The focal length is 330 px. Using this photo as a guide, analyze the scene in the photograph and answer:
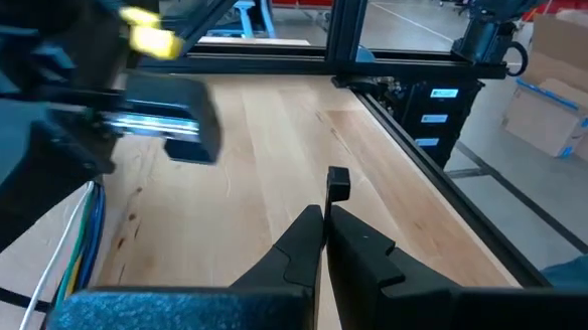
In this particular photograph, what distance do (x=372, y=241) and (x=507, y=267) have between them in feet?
0.585

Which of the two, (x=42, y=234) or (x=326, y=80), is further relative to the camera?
(x=326, y=80)

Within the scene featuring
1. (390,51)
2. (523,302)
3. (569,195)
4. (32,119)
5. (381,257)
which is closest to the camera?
(523,302)

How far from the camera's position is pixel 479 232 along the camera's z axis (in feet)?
0.745

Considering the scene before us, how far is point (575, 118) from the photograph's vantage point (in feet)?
6.575

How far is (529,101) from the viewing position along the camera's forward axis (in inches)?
88.97

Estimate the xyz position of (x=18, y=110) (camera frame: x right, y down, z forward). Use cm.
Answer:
(-10.7, -2.1, 12.4)

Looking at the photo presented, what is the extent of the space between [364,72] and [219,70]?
201 mm

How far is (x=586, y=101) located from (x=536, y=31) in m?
0.647

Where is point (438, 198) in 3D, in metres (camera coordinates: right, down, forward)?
(0.112, 0.026, 0.254)

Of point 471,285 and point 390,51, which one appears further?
point 390,51

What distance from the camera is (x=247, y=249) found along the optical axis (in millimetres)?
195

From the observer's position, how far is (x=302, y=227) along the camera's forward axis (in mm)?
85

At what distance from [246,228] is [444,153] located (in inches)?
18.49

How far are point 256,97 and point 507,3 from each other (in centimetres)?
37.5

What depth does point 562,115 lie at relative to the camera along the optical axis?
2.069 metres

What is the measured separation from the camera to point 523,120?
2.313m

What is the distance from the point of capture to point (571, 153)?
2.165 metres

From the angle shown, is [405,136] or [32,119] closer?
[32,119]

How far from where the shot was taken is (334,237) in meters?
0.086

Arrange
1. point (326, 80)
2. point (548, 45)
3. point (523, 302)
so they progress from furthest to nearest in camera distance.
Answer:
1. point (548, 45)
2. point (326, 80)
3. point (523, 302)

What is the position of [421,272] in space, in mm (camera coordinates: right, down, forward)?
(24, 20, 62)

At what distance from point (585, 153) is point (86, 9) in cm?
276.6
